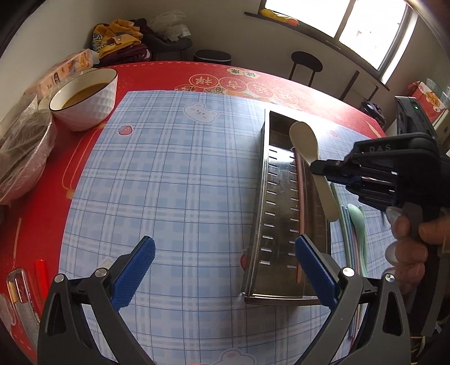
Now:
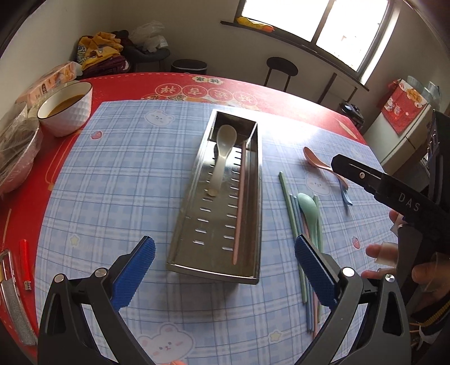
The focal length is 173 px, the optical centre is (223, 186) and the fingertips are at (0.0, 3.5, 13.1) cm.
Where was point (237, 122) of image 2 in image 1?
[290, 124]
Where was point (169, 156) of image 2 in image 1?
[221, 160]
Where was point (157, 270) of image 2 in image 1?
[220, 297]
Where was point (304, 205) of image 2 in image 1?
[353, 216]
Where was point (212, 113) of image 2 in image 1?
[266, 112]
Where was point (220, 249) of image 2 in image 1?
[285, 268]
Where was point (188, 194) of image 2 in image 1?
[258, 207]
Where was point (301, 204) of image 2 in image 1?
[352, 215]
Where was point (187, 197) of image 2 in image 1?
[257, 211]
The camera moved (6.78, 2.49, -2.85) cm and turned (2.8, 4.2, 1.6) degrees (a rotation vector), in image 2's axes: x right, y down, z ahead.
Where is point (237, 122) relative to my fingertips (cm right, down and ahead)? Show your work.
Match in image 1: (290, 124)
Lens distortion: too large to triangulate
Depth: about 32.3 cm
Right of the camera: about 2.7 cm
Down from the camera: about -12.6 cm
From the fingertips = (right, down, depth) - fingertips = (2.7, -12.6, 32.3) - (0.0, 3.5, 13.1) = (2.7, -16.1, 19.2) cm
Between the fingers? no
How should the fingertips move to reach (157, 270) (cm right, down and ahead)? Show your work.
Match in image 1: (220, 297)
Lens distortion: too large to triangulate
Depth: about 17.7 cm
Right of the camera: about -7.8 cm
Down from the camera: about 10.0 cm
From the fingertips = (right, down, depth) - fingertips = (-7.8, 10.0, 17.7) - (0.0, 3.5, 13.1) = (-7.8, 6.5, 4.6) cm
Between the fingers? no
